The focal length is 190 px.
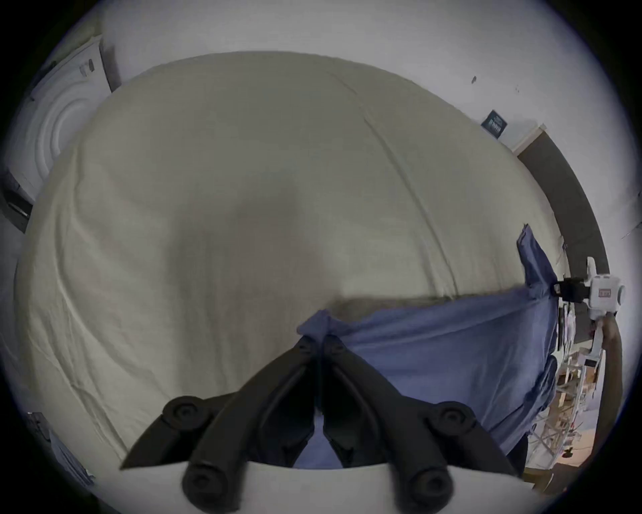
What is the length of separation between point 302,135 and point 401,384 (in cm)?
29.8

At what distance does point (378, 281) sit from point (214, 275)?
13.0cm

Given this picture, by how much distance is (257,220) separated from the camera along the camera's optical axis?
0.147 meters

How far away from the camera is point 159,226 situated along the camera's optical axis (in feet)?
0.413

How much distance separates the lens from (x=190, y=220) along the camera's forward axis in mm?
134

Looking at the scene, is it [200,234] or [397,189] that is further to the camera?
[397,189]

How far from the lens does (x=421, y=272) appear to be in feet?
0.539

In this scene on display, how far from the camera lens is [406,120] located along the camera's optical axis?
0.887 feet

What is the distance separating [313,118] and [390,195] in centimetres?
14.6

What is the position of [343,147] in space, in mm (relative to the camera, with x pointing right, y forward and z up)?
(26, 196, 129)

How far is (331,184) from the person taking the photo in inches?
6.80

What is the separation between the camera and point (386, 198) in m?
0.182

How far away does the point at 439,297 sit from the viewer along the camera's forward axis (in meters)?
0.163

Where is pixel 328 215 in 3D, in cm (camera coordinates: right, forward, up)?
(0.6, 16.1, 3.7)

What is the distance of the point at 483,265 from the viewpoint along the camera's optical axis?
7.51 inches

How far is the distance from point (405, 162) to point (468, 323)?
0.710 feet

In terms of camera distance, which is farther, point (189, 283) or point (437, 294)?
point (437, 294)

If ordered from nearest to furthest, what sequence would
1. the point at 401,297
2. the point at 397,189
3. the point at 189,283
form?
the point at 189,283
the point at 401,297
the point at 397,189

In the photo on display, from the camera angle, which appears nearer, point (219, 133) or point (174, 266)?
point (174, 266)

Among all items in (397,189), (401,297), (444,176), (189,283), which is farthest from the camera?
(444,176)

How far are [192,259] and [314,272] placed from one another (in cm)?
9.8

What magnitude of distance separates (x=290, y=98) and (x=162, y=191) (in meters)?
0.228

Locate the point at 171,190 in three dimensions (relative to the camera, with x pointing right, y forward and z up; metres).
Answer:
(-0.144, 0.138, 0.065)
